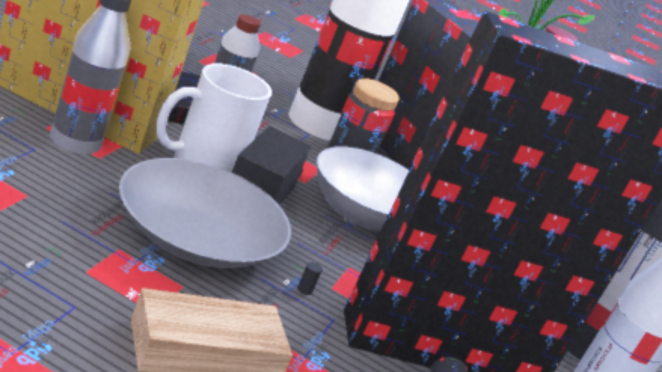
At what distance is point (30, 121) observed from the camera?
101.4cm

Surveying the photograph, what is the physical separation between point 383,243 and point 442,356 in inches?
4.76

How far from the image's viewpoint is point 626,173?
0.811 m

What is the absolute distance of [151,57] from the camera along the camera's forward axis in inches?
39.04

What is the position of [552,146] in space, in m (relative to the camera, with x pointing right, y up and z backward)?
(0.179, 0.032, -0.792)

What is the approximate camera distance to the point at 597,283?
34.02 inches

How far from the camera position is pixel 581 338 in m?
1.006

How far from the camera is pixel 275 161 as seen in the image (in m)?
1.013

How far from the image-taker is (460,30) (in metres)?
1.179

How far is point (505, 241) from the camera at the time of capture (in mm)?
835

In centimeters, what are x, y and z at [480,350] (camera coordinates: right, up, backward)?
(13.6, -15.0, -89.1)

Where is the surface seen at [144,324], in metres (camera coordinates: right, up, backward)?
(-0.148, -0.109, -0.755)

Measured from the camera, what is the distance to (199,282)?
878 millimetres
